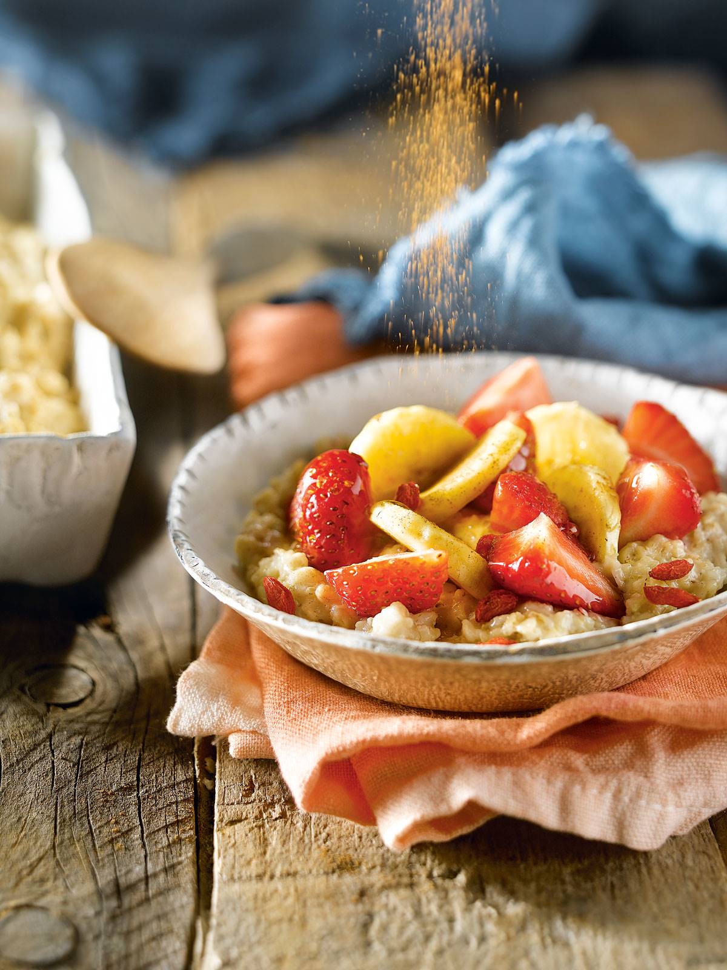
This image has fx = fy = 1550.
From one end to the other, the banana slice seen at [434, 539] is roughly 38 mm.
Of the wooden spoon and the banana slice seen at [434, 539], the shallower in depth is the banana slice.
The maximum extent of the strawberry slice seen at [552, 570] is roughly 37 mm.
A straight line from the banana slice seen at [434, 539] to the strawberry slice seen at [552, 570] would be 34 mm long.
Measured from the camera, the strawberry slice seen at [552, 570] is 404 mm away.
